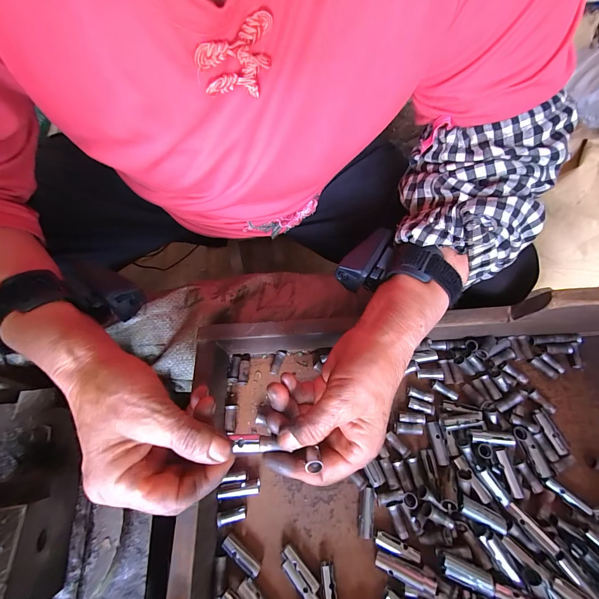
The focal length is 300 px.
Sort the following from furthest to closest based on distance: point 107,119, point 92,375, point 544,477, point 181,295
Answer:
1. point 181,295
2. point 544,477
3. point 107,119
4. point 92,375

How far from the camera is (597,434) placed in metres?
0.284

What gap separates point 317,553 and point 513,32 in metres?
0.418

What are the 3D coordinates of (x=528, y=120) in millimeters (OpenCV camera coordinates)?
(186, -145, 246)

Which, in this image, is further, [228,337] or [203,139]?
[228,337]

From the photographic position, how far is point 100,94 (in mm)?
216

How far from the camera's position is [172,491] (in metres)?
0.185

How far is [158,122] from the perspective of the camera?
0.767 feet

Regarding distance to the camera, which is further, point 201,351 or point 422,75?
point 201,351

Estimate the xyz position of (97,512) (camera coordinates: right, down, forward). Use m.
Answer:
(-0.156, 0.165, 0.233)

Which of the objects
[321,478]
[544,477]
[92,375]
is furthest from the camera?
[544,477]

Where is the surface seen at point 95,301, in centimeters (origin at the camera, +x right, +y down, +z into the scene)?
(-17.1, 0.2, 25.3)

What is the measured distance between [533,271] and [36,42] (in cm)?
44.7

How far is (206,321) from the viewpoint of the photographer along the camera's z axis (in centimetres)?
32.4

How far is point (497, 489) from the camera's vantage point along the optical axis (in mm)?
256

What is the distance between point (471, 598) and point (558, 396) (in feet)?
0.647

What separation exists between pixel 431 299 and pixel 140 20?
10.36 inches

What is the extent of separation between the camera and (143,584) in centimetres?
22.8

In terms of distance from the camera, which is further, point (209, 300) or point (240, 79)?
point (209, 300)

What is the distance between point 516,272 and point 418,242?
134mm

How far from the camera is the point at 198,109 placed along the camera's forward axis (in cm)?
22.7

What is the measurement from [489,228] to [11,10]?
343 millimetres

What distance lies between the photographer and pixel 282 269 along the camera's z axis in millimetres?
776
